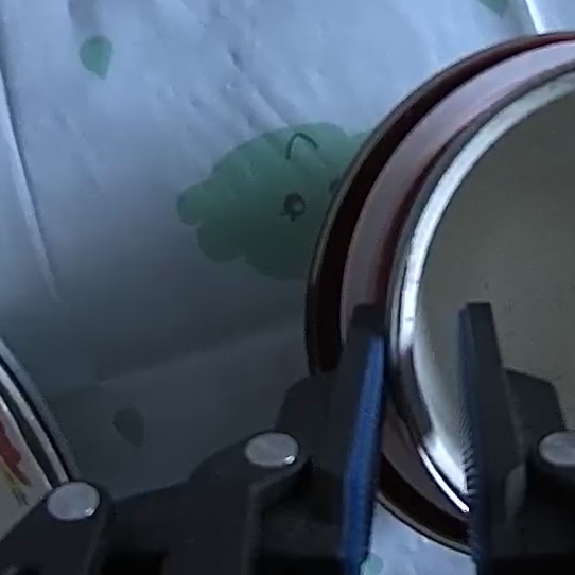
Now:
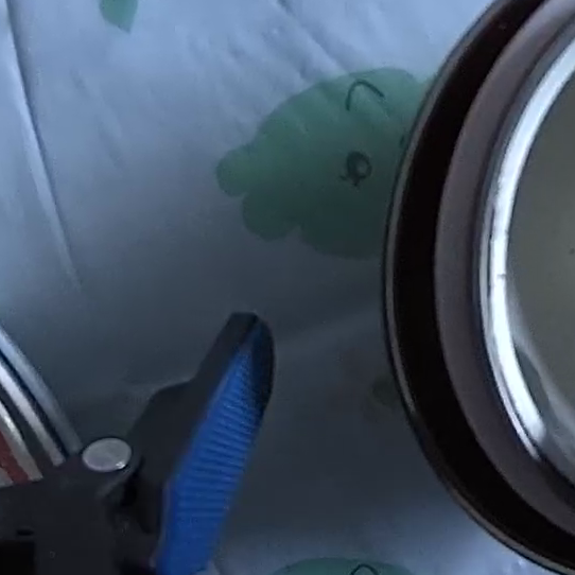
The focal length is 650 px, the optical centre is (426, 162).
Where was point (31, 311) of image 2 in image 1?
[14, 312]
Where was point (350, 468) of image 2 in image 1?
hidden
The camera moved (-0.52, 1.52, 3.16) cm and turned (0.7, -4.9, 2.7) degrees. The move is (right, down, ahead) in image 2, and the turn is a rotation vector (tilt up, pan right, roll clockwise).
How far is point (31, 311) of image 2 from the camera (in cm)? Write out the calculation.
In image 1: (14, 312)
Lens distortion: too large to triangulate
Depth by eye ≈ 15.1 cm
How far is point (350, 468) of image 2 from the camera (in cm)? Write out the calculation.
In image 1: hidden, so can't triangulate
Depth by eye ≈ 15.4 cm
